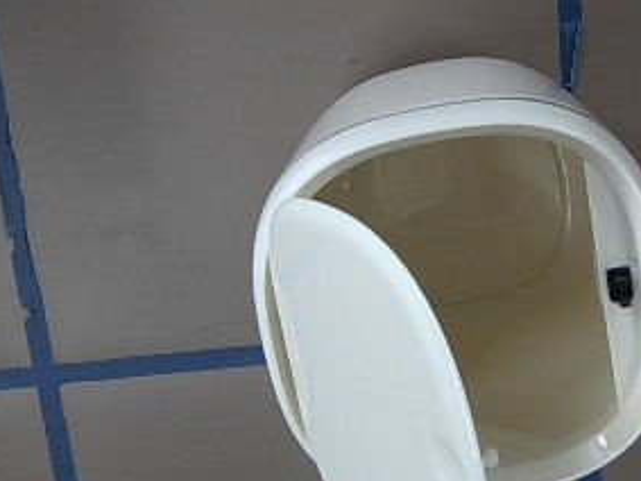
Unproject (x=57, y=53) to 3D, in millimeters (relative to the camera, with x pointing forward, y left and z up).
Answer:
(447, 107, 77)

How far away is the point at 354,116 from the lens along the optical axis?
0.344 m

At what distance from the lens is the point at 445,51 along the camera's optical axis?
43.1cm

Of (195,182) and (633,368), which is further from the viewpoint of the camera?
(195,182)

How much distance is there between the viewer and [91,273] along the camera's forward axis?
1.572 ft

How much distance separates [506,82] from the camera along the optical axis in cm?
35.5

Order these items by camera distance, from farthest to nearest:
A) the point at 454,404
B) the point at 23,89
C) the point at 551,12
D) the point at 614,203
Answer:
the point at 23,89 → the point at 551,12 → the point at 614,203 → the point at 454,404

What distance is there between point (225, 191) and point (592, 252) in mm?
158

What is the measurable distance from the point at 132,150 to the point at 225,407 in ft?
0.407

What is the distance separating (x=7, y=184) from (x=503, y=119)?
243mm

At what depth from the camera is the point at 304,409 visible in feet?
1.156

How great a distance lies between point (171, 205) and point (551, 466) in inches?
7.92

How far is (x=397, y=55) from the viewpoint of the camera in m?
0.434

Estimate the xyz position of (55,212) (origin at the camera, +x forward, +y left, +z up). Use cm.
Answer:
(47.1, 11.2, 1.3)

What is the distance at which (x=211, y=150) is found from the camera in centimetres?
45.5

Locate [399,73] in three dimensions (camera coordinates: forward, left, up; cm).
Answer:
(41.4, -3.1, 6.6)

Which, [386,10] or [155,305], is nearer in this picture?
[386,10]

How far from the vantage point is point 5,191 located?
470 millimetres

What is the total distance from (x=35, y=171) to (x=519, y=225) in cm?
20.6

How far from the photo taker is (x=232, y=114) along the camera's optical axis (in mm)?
449

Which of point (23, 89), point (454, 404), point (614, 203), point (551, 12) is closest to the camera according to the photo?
point (454, 404)

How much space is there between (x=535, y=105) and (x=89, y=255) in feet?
0.773

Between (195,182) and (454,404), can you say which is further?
(195,182)
